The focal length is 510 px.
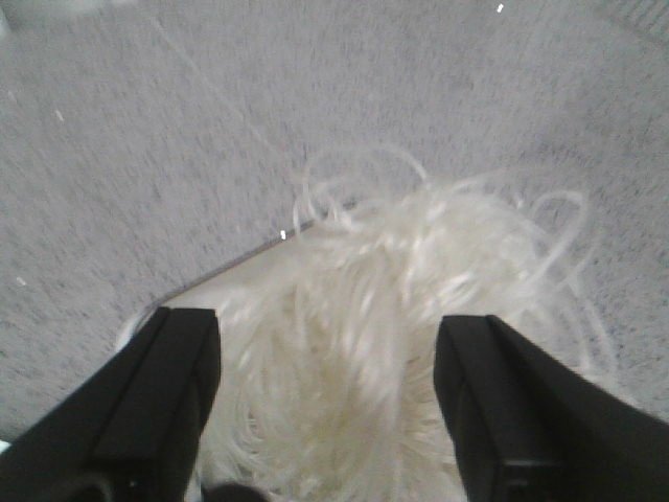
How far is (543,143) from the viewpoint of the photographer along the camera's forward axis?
36.2 centimetres

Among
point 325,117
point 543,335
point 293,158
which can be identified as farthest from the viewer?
point 325,117

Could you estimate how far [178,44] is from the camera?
1.280ft

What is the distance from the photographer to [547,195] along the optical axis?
0.332 meters

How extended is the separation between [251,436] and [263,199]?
0.470 feet

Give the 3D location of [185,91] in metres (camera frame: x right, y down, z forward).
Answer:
(-0.105, -0.095, 0.360)

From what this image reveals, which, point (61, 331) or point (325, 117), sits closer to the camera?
point (61, 331)

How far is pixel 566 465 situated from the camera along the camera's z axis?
73mm

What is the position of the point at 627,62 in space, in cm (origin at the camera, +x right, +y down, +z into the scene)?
(24.6, -13.9, 43.4)

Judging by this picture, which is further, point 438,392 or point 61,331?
point 61,331

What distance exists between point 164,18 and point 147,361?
1.258 ft

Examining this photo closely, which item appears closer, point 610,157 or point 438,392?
point 438,392

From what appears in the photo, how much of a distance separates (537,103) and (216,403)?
31.6cm

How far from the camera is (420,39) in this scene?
1.399 ft

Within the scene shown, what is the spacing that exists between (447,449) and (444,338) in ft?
0.388

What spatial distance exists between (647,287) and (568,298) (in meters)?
0.051

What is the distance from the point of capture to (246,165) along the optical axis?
32.3 cm

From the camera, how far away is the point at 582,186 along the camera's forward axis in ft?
1.115

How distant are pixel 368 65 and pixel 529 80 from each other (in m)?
0.128

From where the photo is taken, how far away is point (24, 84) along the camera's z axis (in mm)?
348

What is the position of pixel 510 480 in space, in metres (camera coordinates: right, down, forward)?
(0.025, 0.036, 0.073)

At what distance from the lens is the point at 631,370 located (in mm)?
263

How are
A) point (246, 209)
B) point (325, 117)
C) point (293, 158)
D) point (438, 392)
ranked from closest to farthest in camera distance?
point (438, 392) < point (246, 209) < point (293, 158) < point (325, 117)
